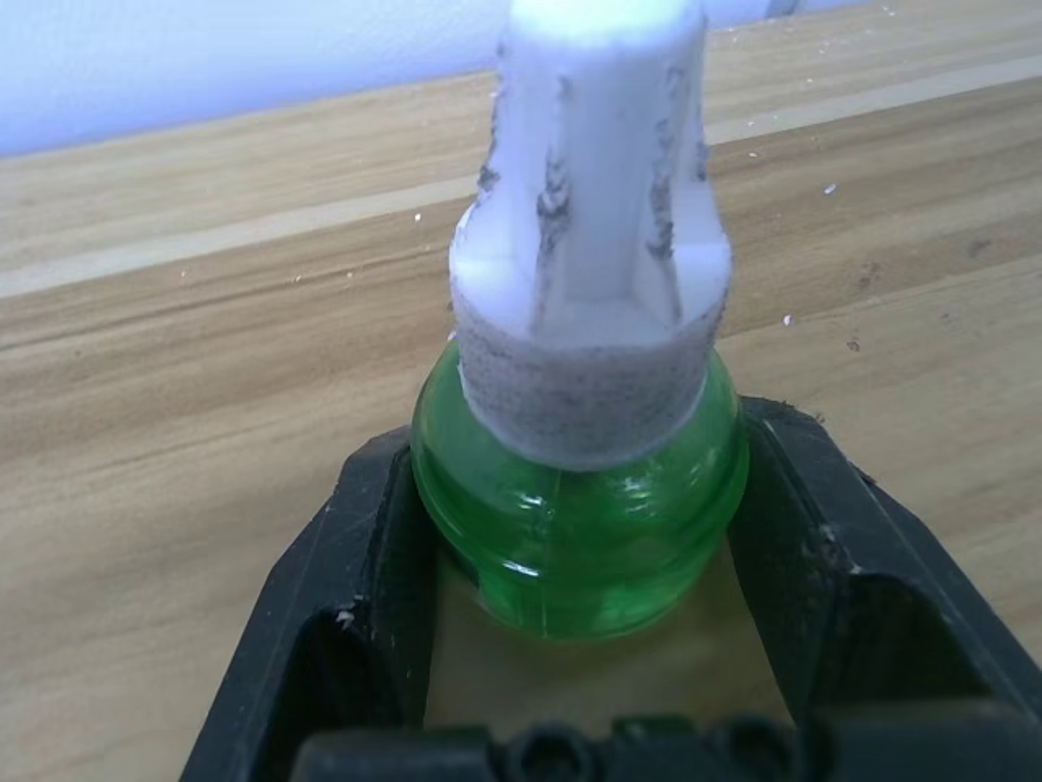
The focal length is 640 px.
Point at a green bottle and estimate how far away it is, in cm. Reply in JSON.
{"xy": [580, 515], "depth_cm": 6.7}
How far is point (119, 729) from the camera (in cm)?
8.2
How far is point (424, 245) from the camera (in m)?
0.14
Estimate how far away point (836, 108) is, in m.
0.17
